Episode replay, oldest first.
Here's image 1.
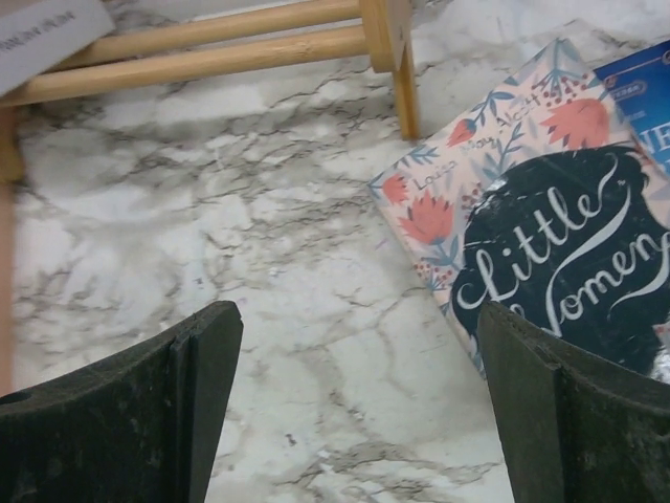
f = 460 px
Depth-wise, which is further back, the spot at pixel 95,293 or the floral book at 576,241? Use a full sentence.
Out of the spot at pixel 95,293 and the floral book at 576,241, the one further from the camera is the spot at pixel 95,293.

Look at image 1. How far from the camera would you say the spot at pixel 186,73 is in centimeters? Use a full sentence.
Measured from the camera, the spot at pixel 186,73 is 26.5 cm away.

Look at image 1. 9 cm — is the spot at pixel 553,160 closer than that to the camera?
No.

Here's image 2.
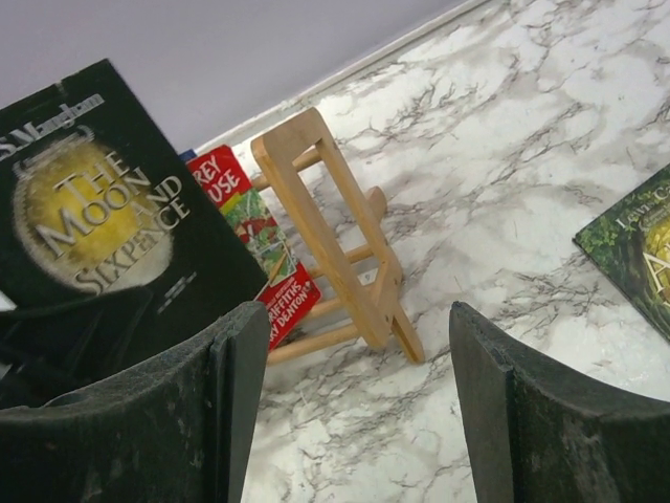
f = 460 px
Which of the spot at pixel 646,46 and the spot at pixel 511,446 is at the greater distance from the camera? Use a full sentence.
Of the spot at pixel 646,46 and the spot at pixel 511,446, the more remote from the camera is the spot at pixel 646,46.

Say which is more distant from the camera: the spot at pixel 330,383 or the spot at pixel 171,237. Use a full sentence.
When the spot at pixel 330,383 and the spot at pixel 171,237 are compared by camera distance, the farther is the spot at pixel 330,383.

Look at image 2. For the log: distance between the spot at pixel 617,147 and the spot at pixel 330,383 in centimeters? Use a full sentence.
The estimated distance from the spot at pixel 330,383 to the spot at pixel 617,147 is 39.9 cm.

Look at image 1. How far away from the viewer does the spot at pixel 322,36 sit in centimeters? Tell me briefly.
The spot at pixel 322,36 sits 23.9 cm from the camera.

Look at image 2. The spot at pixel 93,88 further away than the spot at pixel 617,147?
No.

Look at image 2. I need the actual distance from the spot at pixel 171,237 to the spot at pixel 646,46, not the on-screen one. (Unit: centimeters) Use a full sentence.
The 3D distance between the spot at pixel 171,237 and the spot at pixel 646,46 comes to 50.3 cm.

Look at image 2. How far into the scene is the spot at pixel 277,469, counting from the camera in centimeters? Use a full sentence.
The estimated depth of the spot at pixel 277,469 from the camera is 52.8 cm.

